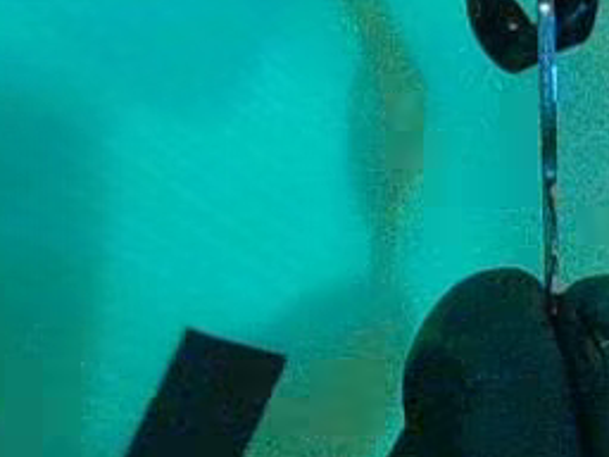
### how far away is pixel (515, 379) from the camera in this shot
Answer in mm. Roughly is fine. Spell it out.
Seventy-three millimetres

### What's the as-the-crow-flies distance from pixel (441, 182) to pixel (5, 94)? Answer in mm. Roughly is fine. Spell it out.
Sixty-nine millimetres

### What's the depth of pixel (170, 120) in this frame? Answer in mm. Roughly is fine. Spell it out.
One hundred nine millimetres

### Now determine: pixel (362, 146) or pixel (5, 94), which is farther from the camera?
Pixel (362, 146)

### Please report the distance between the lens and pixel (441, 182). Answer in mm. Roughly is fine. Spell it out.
One hundred forty-five millimetres

